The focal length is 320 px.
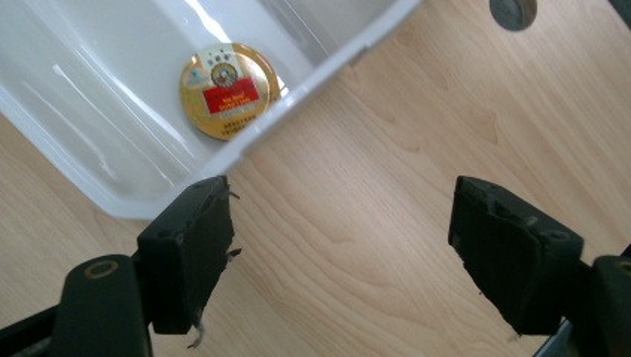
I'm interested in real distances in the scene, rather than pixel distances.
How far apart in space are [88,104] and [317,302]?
230 millimetres

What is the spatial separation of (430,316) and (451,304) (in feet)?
0.071

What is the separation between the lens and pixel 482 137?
0.288 metres

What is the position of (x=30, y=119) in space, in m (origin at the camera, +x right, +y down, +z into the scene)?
(-0.203, -0.042, 0.229)

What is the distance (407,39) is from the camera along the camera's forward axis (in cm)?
27.8

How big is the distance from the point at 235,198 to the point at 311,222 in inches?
2.48

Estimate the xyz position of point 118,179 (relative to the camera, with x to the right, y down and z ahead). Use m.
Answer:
(-0.145, 0.001, 0.238)

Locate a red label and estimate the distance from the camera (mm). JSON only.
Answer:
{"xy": [226, 89], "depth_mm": 228}

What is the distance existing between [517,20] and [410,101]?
0.429 feet

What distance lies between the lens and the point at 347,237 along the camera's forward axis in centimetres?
26.6

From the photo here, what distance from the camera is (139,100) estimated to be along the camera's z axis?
0.791 feet

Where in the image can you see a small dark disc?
(512, 12)

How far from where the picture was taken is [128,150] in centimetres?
23.9

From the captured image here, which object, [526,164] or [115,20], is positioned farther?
[526,164]

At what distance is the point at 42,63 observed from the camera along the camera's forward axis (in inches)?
9.11

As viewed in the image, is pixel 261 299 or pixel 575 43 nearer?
pixel 261 299

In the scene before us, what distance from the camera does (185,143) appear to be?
0.806ft

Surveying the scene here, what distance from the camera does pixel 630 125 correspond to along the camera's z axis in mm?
314
